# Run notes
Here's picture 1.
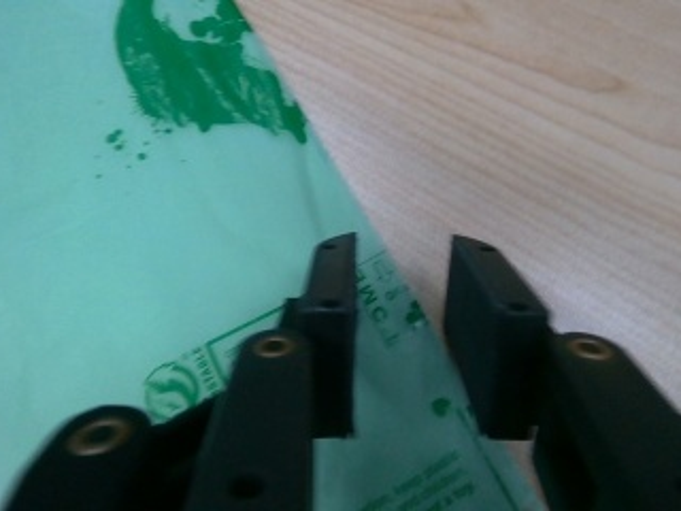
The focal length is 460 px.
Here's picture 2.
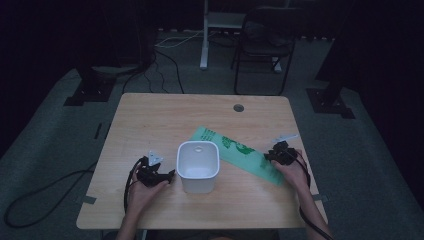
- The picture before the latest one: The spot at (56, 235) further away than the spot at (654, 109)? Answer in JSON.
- {"answer": false}
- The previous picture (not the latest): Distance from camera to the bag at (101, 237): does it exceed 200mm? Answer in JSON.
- {"answer": false}
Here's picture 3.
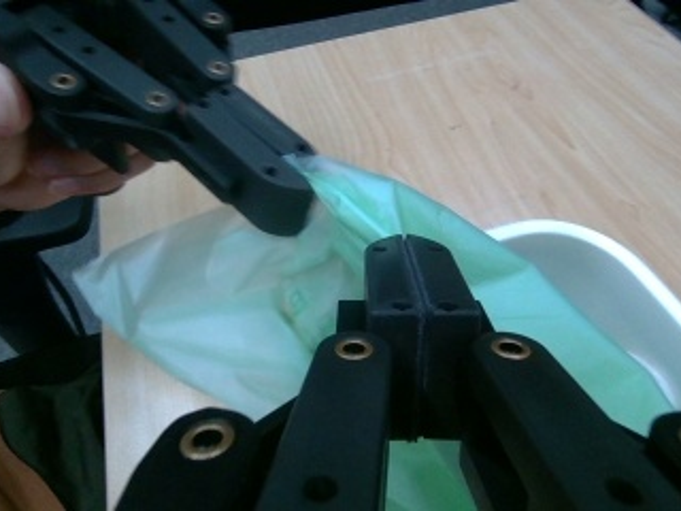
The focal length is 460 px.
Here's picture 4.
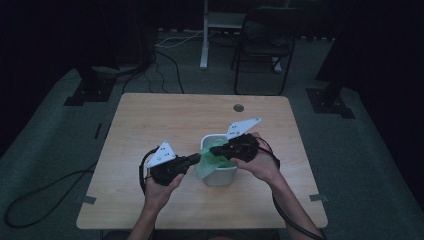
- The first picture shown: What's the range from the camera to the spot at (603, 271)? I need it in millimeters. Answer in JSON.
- {"answer_mm": 114}
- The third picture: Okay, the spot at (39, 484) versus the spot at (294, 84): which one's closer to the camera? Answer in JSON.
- {"answer": "spot at (39, 484)"}
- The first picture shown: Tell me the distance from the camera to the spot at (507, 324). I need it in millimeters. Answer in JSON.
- {"answer_mm": 71}
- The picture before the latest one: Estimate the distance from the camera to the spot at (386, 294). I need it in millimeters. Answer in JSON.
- {"answer_mm": 86}
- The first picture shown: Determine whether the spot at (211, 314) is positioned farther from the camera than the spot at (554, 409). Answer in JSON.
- {"answer": true}
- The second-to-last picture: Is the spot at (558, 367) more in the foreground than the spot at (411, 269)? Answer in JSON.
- {"answer": true}
